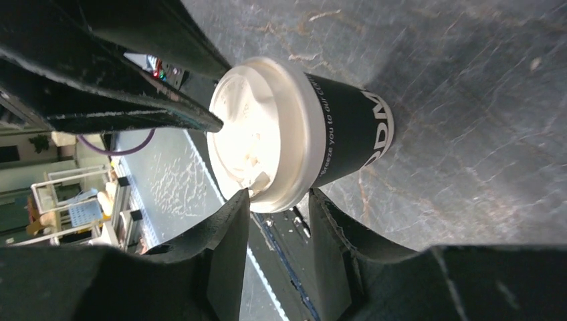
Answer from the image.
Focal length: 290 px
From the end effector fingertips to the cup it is 4cm.
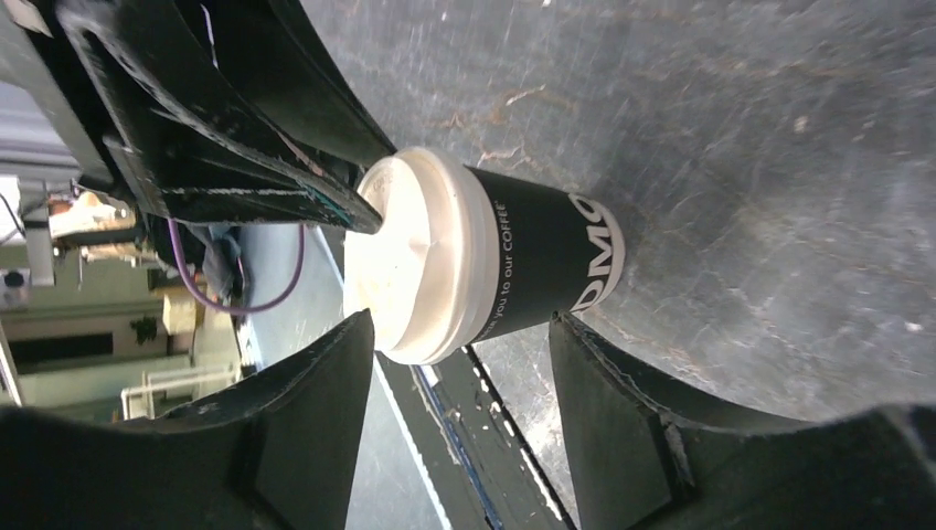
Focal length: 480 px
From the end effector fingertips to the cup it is 3cm.
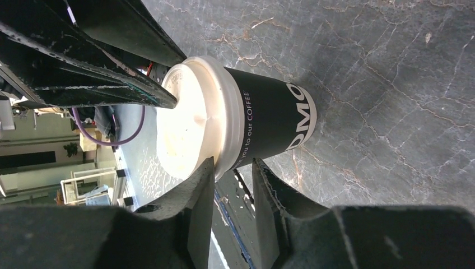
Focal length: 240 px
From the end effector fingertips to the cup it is 3cm.
